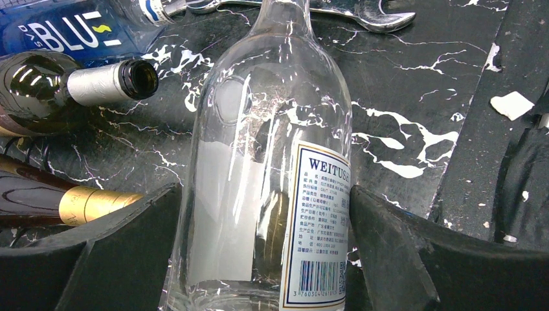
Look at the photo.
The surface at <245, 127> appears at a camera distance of 12 cm.
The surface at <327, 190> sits 12 cm from the camera.
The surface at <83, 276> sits 7 cm from the camera.
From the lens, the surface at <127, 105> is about 28 cm away.
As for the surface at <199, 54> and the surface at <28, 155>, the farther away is the surface at <28, 155>.
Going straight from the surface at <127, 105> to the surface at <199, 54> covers 9 cm.
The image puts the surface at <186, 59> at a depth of 28 cm.
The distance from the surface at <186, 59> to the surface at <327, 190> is 22 cm.
